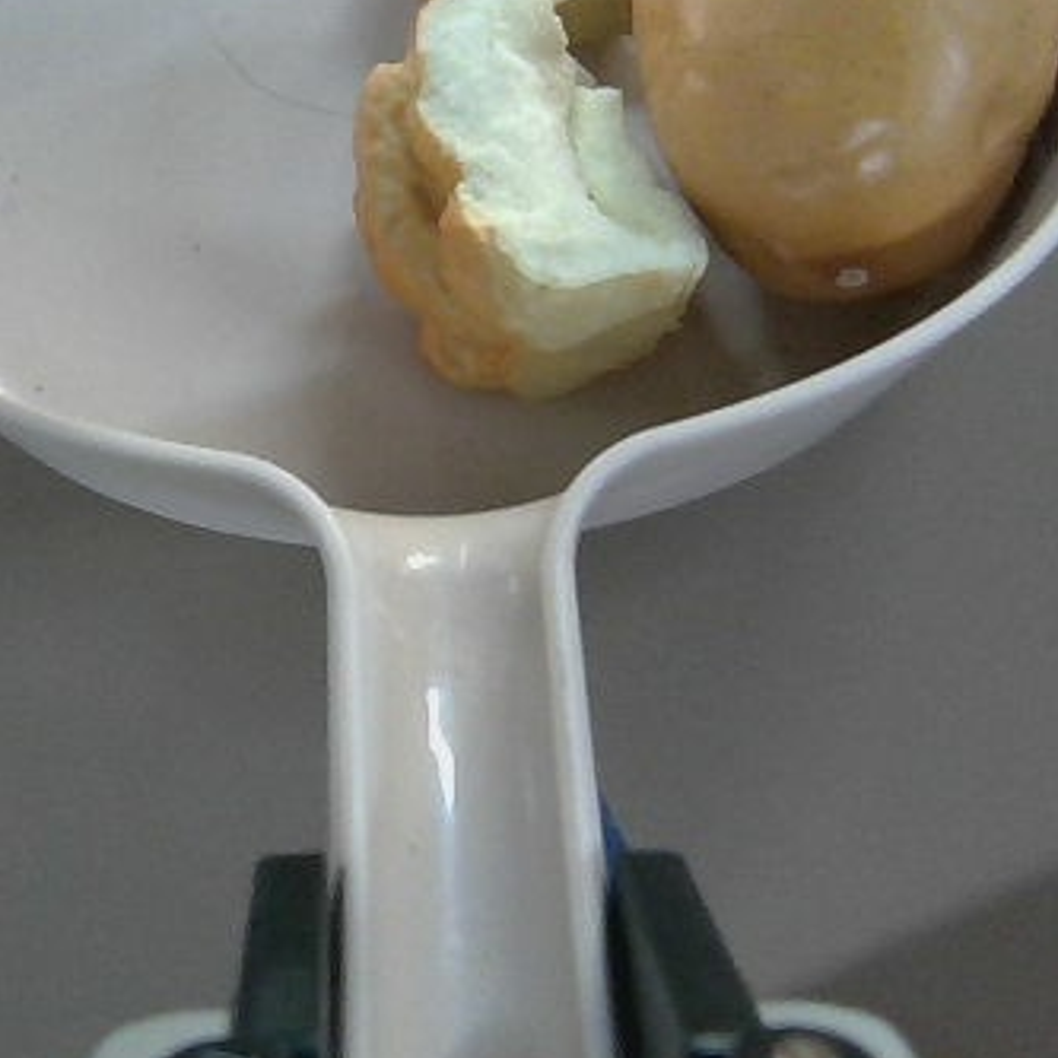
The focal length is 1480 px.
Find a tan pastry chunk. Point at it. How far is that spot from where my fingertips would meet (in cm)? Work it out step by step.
Where the fingertips would meet: at (467, 948), depth ≈ 16.0 cm
Tan pastry chunk: at (538, 249), depth ≈ 22.6 cm
Forward = object depth - fingertip depth = 22.6 - 16.0 = 6.6 cm
Right of the fingertips ≈ 1.6 cm
Down from the fingertips ≈ -8.3 cm
Total distance = √(forward² + right² + down²) = √(6.6² + 1.6² + (-8.3)²) = 10.7 cm
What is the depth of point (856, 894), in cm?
25.1
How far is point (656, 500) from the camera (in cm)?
21.0
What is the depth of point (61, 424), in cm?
18.8
